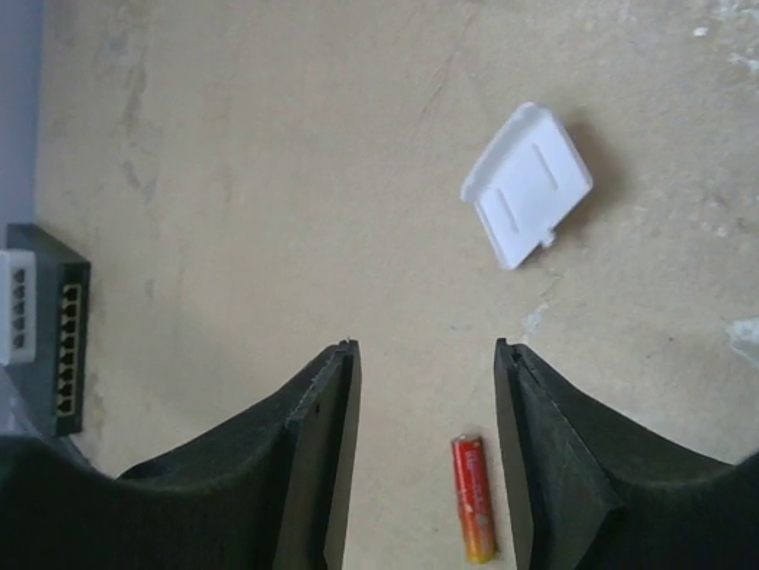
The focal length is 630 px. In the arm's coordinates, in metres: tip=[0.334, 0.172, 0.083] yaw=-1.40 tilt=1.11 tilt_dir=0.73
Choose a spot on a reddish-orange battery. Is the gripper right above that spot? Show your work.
Reddish-orange battery: at (464, 445)
Going straight down, the gripper lands at: (592, 321)
Offset right in the picture ≈ -0.049 m
Offset up in the picture ≈ -0.047 m
Picture right, in the arm's axes = (cos(yaw), sin(yaw)) = (cos(-1.40), sin(-1.40)) = (0.170, -0.985)
Picture up, in the arm's axes = (-sin(yaw), cos(yaw)) = (0.985, 0.170)
Move = offset right × picture right + offset up × picture up = -0.049 × (0.170, -0.985) + (-0.047) × (0.985, 0.170) = (-0.055, 0.040) m
Target = tip + move = (0.334, 0.172) + (-0.055, 0.040) = (0.279, 0.212) m
Length of the move = √((-0.055)² + 0.040²) = 0.068 m
Lined up (within 0.02 m)? 0.068 ≥ 0.02, so no
